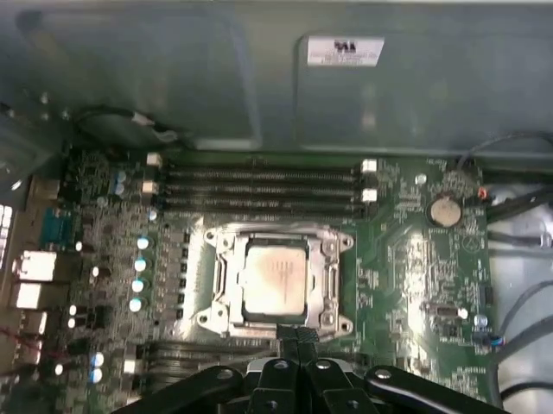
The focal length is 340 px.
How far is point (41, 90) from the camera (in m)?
0.182
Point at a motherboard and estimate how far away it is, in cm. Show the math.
Position in the image: (208, 250)
Edges: (71, 282), (488, 267)
Size in pixels = sqrt((488 - 71)^2 + (282 - 267)^2) = 417 px
Physical size: about 28.7 cm
Depth = focal length * physical size / size in pixels = 340 * 28.7 / 417 = 23.4 cm
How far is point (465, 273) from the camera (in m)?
0.230
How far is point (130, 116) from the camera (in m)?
0.210
